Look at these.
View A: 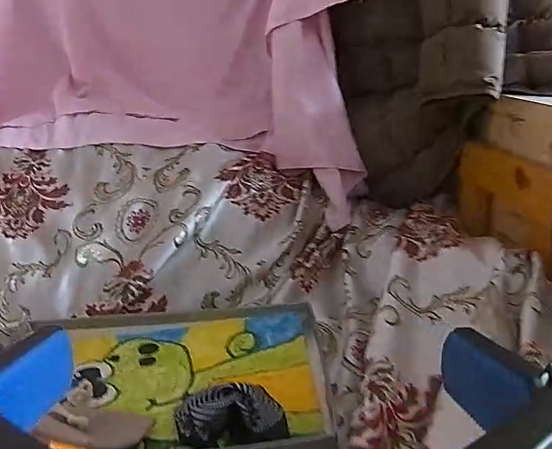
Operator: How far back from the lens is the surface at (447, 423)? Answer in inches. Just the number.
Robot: 16.0
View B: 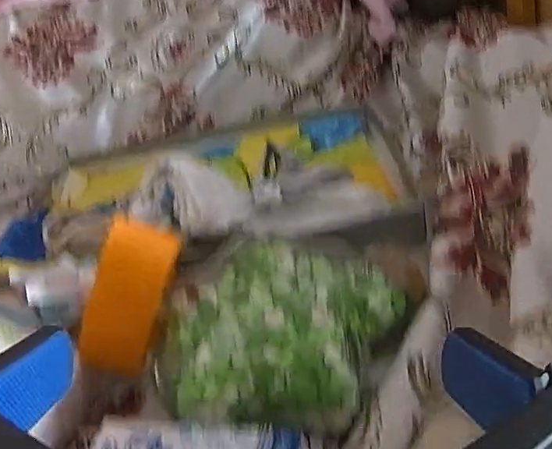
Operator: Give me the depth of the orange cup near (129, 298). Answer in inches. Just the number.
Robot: 12.4
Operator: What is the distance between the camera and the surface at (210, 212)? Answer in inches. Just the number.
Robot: 16.5
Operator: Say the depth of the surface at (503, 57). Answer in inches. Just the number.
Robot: 21.2
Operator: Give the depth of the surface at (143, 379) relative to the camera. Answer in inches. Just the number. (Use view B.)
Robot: 14.4
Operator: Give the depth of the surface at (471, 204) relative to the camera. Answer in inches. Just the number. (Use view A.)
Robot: 31.4
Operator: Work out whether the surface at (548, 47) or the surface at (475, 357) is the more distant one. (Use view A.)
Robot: surface at (548, 47)
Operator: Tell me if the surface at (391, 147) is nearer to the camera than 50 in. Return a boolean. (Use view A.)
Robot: True
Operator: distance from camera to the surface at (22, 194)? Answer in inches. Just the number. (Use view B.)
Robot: 24.2
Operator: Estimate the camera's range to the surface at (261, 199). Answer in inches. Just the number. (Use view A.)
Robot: 32.9
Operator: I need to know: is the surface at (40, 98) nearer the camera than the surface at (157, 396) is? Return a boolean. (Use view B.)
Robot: False
